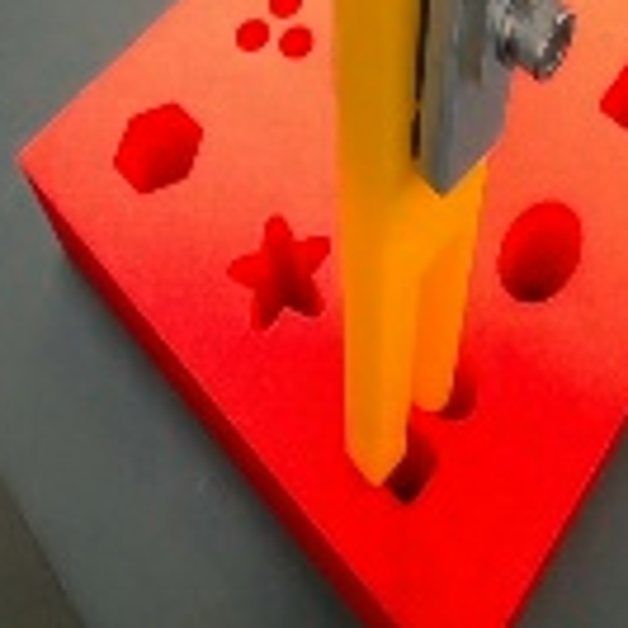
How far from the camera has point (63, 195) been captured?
297 mm

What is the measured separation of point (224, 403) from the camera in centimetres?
25.5

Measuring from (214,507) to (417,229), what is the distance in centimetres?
16.3

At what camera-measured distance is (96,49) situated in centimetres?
39.8

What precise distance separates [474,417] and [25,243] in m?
0.222

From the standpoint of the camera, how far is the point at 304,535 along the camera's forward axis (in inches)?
10.31

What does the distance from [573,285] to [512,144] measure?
0.052m

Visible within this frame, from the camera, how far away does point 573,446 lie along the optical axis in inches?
9.27

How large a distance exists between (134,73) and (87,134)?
30 mm

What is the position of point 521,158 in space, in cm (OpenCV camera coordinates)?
(8.1, -4.5, 28.1)

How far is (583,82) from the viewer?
0.959 ft

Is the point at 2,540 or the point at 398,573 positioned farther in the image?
the point at 2,540

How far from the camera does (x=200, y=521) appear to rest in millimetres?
292

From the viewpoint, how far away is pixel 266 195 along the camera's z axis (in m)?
0.287

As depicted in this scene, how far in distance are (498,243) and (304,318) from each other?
7.4 centimetres

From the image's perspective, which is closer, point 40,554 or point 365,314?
point 365,314

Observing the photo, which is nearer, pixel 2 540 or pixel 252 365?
pixel 252 365

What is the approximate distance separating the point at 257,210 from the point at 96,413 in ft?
0.314

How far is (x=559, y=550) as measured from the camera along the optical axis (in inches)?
10.69

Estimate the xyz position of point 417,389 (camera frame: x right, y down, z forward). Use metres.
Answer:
(0.032, 0.017, 0.227)

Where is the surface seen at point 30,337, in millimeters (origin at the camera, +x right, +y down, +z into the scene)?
(-123, 7, 333)

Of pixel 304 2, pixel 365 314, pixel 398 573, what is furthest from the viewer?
pixel 304 2

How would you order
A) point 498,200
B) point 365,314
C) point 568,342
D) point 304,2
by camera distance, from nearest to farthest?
point 365,314
point 568,342
point 498,200
point 304,2
